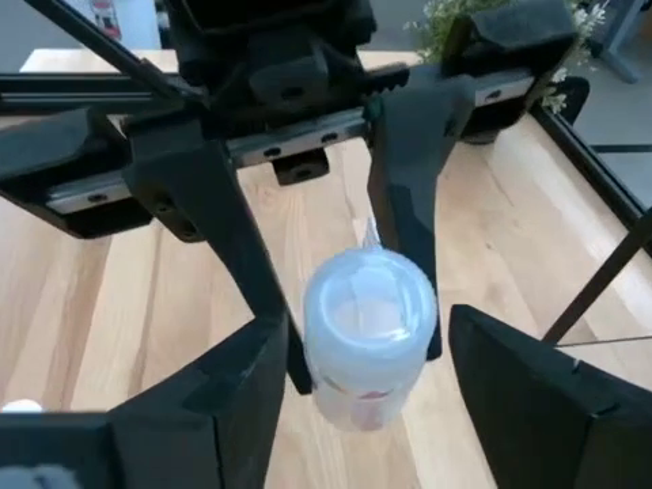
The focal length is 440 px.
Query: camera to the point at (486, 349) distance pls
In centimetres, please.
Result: About 8.5 cm.
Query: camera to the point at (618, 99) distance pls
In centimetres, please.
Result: About 245.9 cm.
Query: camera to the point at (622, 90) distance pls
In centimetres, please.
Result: About 255.4 cm.
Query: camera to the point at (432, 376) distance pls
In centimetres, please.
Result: About 34.1 cm.
